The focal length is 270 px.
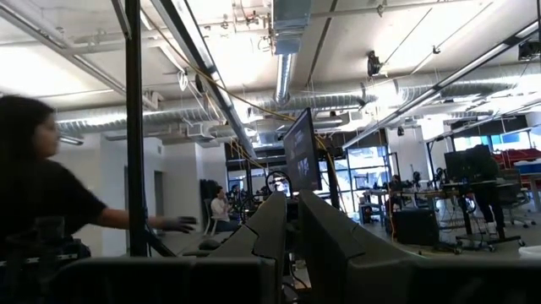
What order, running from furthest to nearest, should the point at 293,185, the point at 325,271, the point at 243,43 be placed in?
1. the point at 243,43
2. the point at 293,185
3. the point at 325,271

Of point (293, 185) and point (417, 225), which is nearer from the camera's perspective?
point (293, 185)

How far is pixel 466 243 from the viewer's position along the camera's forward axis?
3.763m

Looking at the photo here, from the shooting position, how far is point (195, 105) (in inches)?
183.53

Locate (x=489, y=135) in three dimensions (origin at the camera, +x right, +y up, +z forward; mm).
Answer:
(4247, 345, 5221)

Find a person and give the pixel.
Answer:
(38,182)

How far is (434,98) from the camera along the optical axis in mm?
4393

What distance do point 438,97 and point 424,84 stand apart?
14.63 inches

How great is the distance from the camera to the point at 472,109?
5228 millimetres

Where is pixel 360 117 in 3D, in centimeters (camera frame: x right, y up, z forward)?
(184.5, 71.3, 547.4)

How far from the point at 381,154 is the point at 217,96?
3.517 meters

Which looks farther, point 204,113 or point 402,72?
point 204,113

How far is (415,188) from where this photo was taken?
483.2 cm

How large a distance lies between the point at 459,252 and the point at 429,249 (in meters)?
0.382

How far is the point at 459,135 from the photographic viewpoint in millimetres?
5301

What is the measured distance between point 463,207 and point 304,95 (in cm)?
296.6

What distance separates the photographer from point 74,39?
2852 mm

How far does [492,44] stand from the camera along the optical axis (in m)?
3.706
